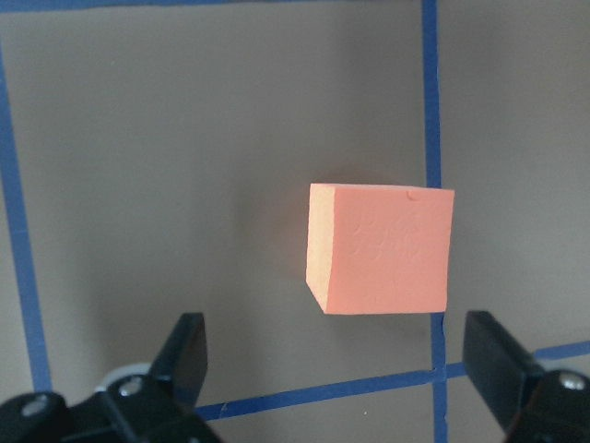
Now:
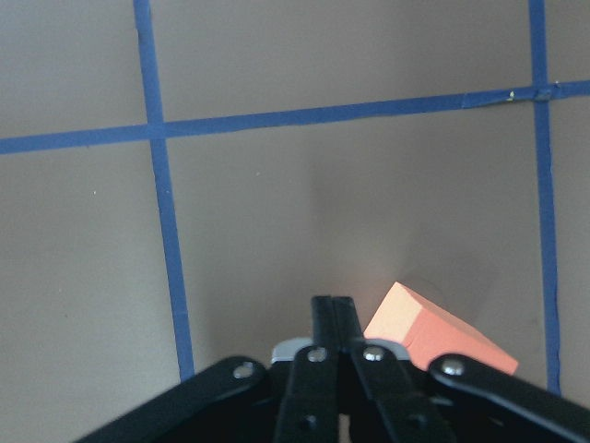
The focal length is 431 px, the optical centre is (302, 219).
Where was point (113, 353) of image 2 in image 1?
out of view
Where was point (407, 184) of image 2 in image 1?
[287, 81]
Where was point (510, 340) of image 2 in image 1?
hidden
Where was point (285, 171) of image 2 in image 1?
[146, 60]
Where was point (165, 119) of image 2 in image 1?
out of view
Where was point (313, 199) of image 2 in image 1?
[181, 95]
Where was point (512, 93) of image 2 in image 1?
out of view
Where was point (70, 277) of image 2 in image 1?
out of view
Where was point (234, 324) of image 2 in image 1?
[91, 239]
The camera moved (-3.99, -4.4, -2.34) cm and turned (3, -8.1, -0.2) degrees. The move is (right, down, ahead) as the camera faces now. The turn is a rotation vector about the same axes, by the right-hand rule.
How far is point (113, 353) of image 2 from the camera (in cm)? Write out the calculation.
Match in image 1: out of view, so can't triangulate
Depth ≈ 27.9 cm
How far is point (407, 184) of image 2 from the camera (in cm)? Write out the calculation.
Match in image 1: (287, 81)
Lens distortion: small
Corrected for the turn = (287, 81) rotated by (-3, 8.1, 0.2) degrees = (348, 105)
Shift in y = 105 − 184 = -79 px
Pixels from centre = 105 − 219 = -114 px
Depth = (focal length × move down − pixels from centre × move ahead) ÷ shift = (431 × (-4.4) − (-114) × (-2.34)) ÷ (-79) = (-1896.4 − 266.76) ÷ (-79) = -2163.16 ÷ (-79) = 27.4 cm
